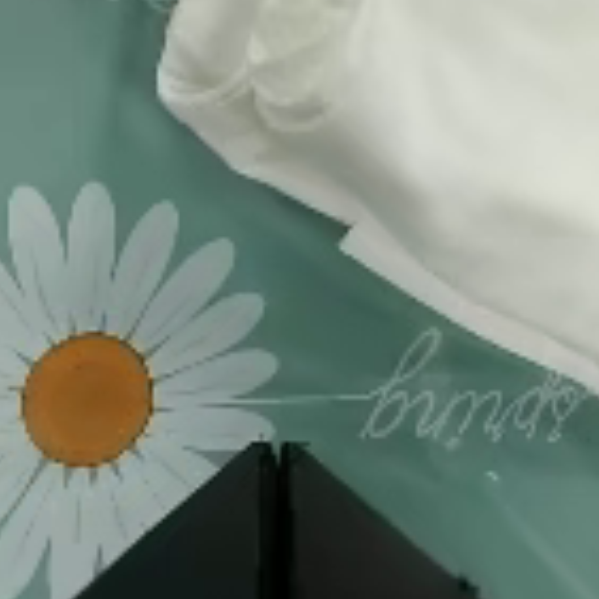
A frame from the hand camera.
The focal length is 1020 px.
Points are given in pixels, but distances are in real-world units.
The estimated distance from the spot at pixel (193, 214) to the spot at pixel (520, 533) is one hundred seventy-eight millimetres.
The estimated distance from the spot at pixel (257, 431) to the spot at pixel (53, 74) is one hundred twenty-one millimetres.
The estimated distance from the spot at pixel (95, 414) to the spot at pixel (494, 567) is one hundred sixty-nine millimetres.
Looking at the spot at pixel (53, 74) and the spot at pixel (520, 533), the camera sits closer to the spot at pixel (53, 74).
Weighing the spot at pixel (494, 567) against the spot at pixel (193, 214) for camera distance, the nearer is the spot at pixel (193, 214).
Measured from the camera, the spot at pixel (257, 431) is three hundred fifteen millimetres away.
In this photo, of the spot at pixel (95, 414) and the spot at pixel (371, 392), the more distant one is the spot at pixel (371, 392).
